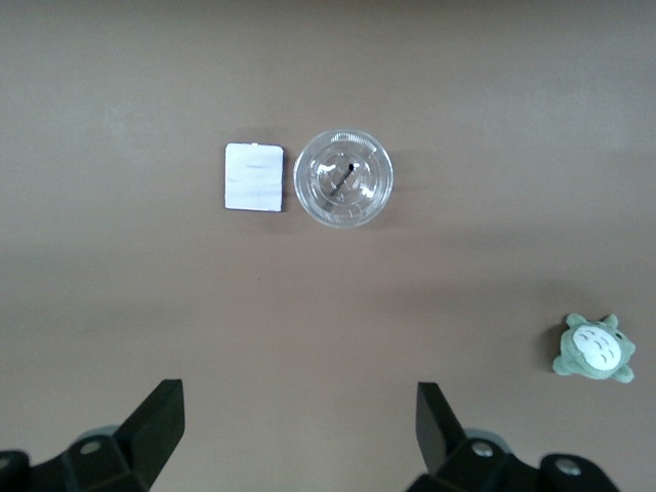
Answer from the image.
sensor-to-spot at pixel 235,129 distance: 52.3 cm
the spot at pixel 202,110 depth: 51.6 cm
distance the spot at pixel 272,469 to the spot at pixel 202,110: 55.0 cm
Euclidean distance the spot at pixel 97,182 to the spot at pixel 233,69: 23.6 cm
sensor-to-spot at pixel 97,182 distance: 52.8 cm
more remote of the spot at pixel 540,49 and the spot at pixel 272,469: The spot at pixel 272,469
